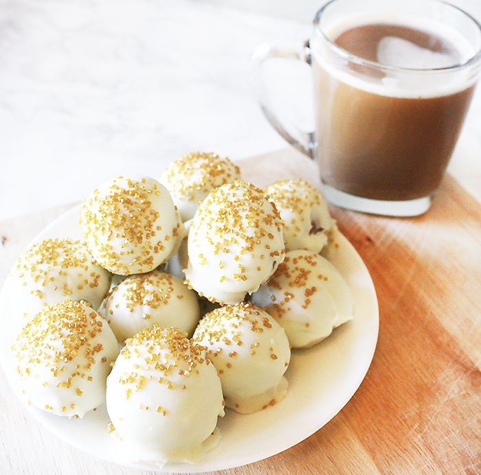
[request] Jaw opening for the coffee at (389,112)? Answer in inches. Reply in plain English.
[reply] The coffee at (389,112) has a width of 3.1 in.
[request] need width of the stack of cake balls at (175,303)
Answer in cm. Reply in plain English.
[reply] The true width of the stack of cake balls at (175,303) is 13.2 cm.
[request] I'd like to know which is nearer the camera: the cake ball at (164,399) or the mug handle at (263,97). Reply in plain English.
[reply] From the camera's viewpoint, the closer of the cake ball at (164,399) and the mug handle at (263,97) is the cake ball.
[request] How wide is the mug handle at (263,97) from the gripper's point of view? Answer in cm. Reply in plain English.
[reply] Measured across, the mug handle at (263,97) comes to 3.1 cm.
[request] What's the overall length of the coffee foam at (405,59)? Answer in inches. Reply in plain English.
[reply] Physically, the coffee foam at (405,59) is about 2.9 in in length.
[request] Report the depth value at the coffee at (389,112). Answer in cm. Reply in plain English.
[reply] The coffee at (389,112) lies at roughly 35.8 cm from the camera.
